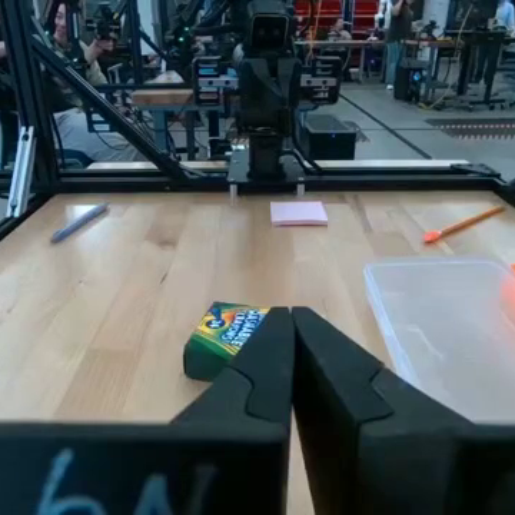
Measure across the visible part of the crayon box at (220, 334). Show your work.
Physical size ≈ 7.5 cm
Edge pixels: (189, 375), (243, 304)
Apparent size = √((243 - 189)² + (375 - 304)²) = 89 px
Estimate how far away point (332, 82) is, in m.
0.605
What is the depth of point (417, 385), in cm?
33.5
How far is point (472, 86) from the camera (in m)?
5.112
